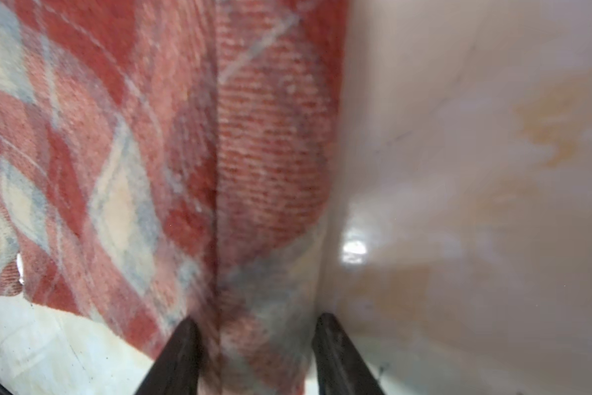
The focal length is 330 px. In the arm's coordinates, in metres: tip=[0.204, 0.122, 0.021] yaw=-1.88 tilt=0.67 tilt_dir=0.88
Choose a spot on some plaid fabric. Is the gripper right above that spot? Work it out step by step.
Plaid fabric: at (88, 19)
Spot straight below the gripper: (261, 339)
Gap right in the picture ≈ -0.055 m
Gap up in the picture ≈ 0.082 m
Picture right, in the arm's axes = (cos(yaw), sin(yaw)) = (cos(-1.88), sin(-1.88)) = (-0.304, -0.953)
Picture up, in the arm's axes = (-sin(yaw), cos(yaw)) = (0.953, -0.304)
Move = gap right * picture right + gap up * picture up = -0.055 * (-0.304, -0.953) + 0.082 * (0.953, -0.304) = (0.095, 0.027) m
Goal = tip + move = (0.204, 0.122) + (0.095, 0.027) = (0.299, 0.149) m
Distance to move = sqrt(0.095^2 + 0.027^2) = 0.099 m
Lined up (within 0.02 m)? 0.099 >= 0.02, so no
